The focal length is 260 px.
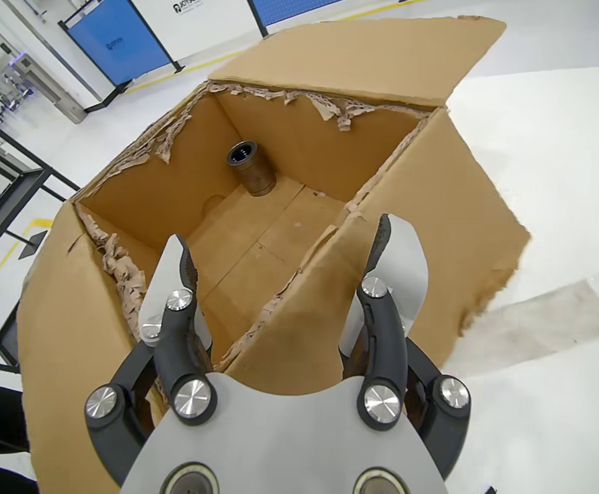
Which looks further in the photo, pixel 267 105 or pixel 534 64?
pixel 534 64

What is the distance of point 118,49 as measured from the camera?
311.4 centimetres

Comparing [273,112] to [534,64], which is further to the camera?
[534,64]

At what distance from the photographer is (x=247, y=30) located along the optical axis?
8.480 feet

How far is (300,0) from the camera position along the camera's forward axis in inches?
87.17

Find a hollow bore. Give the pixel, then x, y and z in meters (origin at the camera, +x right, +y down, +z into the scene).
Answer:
[242, 154], at (-0.093, -0.140, 0.389)

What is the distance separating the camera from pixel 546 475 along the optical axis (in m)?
0.17

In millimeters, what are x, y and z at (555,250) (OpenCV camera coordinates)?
(243, 5, 237)

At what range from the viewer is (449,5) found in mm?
1705

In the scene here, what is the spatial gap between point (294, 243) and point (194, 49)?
3762mm

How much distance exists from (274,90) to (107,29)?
173.30 inches

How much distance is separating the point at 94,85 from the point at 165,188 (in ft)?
15.41

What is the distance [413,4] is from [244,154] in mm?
2597

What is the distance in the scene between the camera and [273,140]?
1.121ft

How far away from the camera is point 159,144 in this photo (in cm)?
34.0

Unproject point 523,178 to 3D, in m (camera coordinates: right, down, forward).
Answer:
(0.252, -0.075, 0.278)

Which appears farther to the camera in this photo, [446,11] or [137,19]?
[137,19]

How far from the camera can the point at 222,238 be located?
407mm
